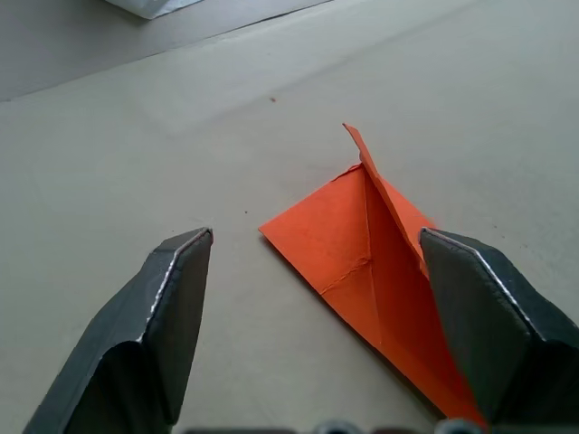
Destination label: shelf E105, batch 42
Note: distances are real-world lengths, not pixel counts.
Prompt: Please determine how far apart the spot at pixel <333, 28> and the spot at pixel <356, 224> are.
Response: 0.179 m

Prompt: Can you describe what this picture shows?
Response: Two dark gripper fingers reach over a pale grey surface where a creased, partly folded orange sheet lies, with part of a whitish object at the top edge.

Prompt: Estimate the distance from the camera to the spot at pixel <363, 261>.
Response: 0.127 m

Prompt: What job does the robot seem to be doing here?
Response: Possibly folding or picking up paper

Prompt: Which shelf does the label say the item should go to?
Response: The label says it should go to shelf E105.

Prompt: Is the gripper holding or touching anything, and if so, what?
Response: Possibly touching the orange paper

